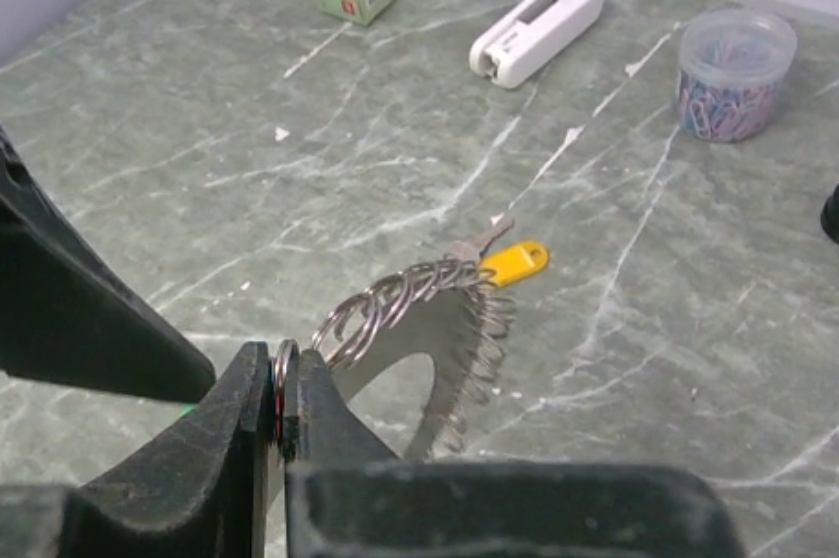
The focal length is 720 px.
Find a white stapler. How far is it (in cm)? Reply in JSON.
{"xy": [559, 11], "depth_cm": 50.4}
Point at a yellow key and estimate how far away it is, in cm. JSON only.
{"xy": [525, 259], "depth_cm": 42.7}
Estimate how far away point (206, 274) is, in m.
0.484
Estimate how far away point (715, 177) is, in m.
0.430
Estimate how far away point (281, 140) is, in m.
0.540
